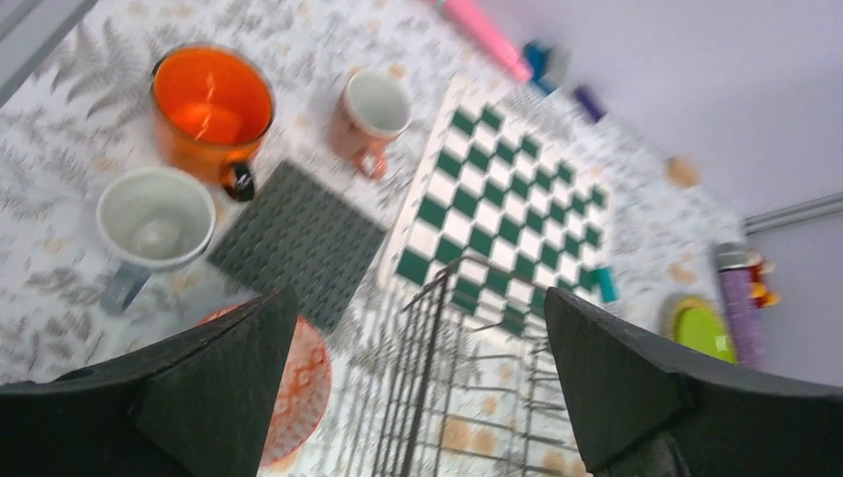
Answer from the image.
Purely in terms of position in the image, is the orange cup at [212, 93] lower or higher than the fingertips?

higher

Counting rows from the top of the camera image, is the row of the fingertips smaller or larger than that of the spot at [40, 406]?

smaller

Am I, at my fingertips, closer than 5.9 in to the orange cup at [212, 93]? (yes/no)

no

